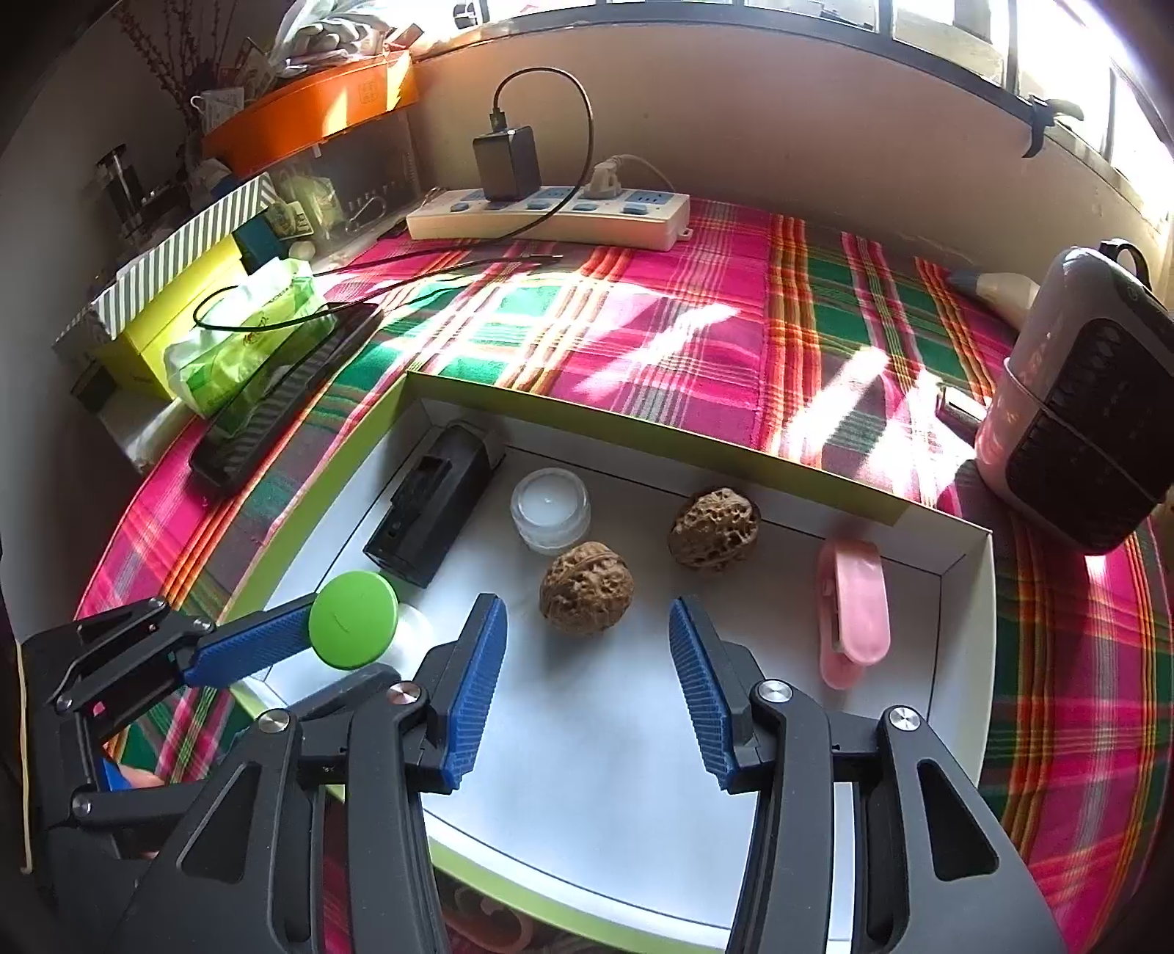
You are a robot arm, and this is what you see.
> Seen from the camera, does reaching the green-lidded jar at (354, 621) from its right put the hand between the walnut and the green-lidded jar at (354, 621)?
Yes.
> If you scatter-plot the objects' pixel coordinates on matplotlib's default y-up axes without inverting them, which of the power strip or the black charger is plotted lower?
The power strip.
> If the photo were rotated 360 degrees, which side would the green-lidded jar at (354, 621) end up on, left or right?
Left.
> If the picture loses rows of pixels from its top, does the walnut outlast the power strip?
Yes.
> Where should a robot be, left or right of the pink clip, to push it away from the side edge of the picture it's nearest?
Right.
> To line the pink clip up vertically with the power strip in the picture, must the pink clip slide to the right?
No.
